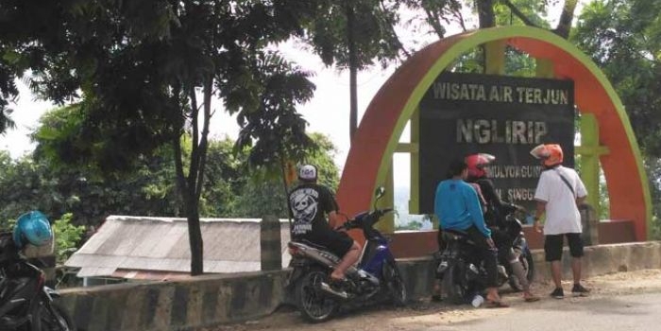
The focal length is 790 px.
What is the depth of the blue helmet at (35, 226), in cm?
546.5
